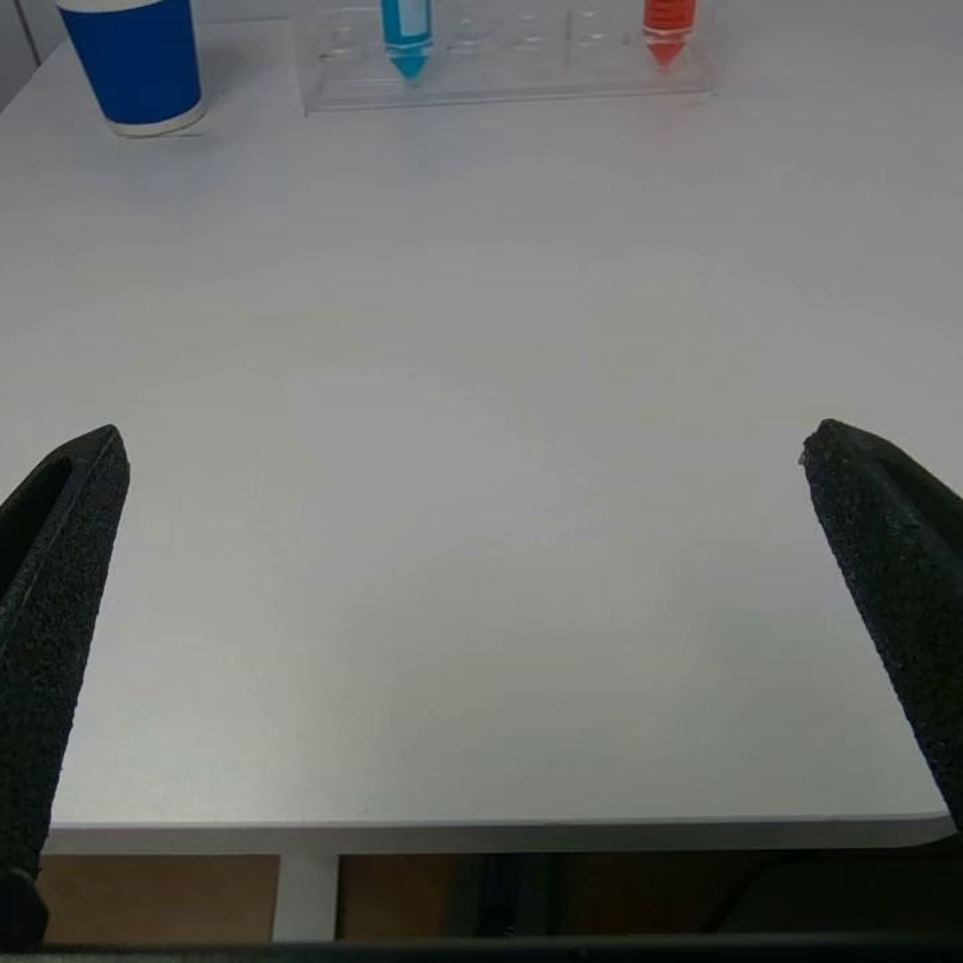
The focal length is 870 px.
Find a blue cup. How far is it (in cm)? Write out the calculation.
Location: (146, 42)
Opposite edges: (85, 70), (197, 58)
Span in pixels = sqrt((197 - 85)**2 + (70 - 58)**2) = 113 px
Physical span ~ 6.2 cm
Distance from the camera = focal length * physical span / span in pixels = 870 * 6.2 / 113 = 47.7 cm
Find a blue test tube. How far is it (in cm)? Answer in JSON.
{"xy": [408, 44], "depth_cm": 50.8}
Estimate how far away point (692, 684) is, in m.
0.239
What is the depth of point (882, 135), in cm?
45.2
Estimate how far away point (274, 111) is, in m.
0.519
